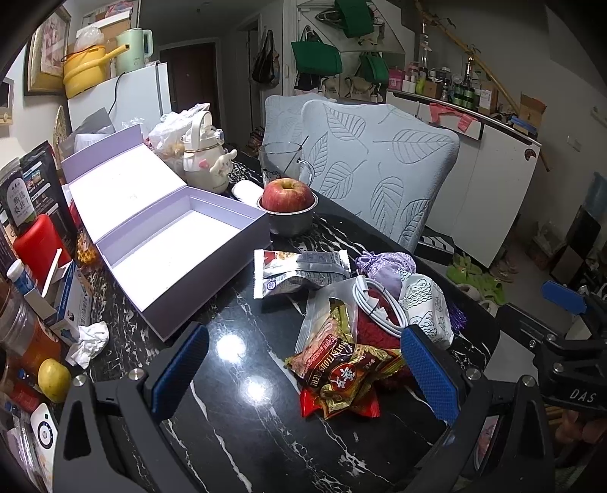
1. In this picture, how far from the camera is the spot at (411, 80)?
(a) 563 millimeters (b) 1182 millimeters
(b)
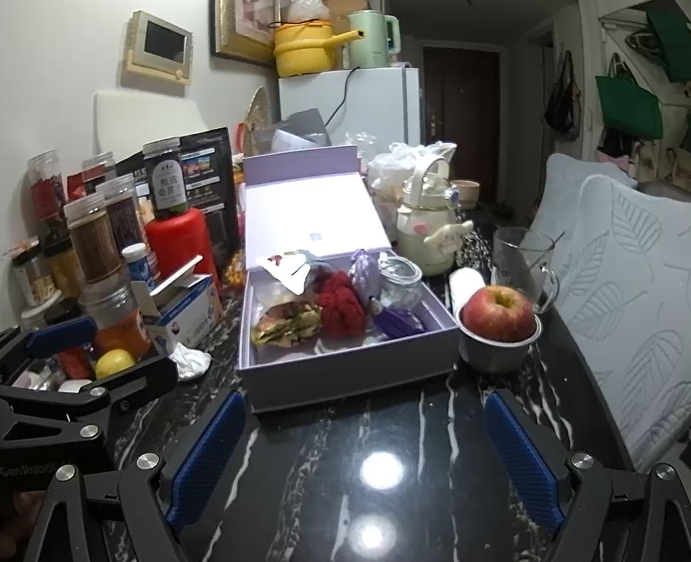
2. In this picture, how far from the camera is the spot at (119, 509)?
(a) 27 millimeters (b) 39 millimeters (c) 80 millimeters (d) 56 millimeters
(d)
